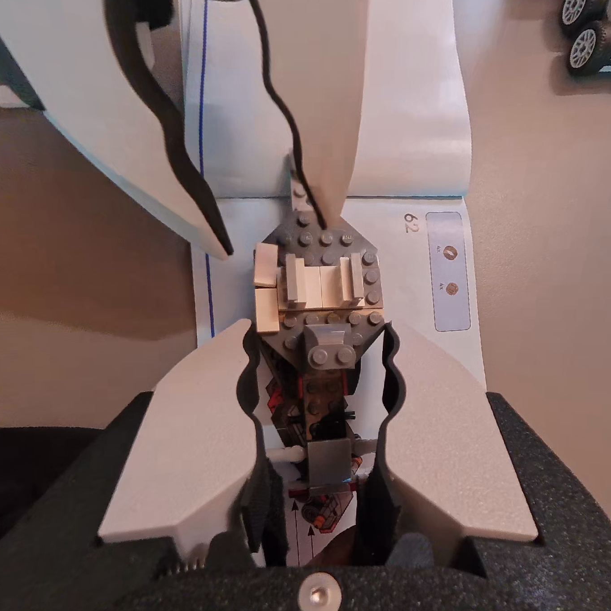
Query: Please determine whether the point at (75,495) is closer to the camera than the point at (294,403). Write 1 for yes and 0 for no.
Result: 1
Query: What depth would a depth sensor at the camera report for the point at (13,26) (millimeters)?
Result: About 85 mm
Query: Tell me how far it is between the point at (75,495) and the point at (336,290). I need it in millimeters.
Result: About 98 mm
Query: Estimate the distance from the camera to the point at (448,327). I need it in millimeters.
Result: About 162 mm
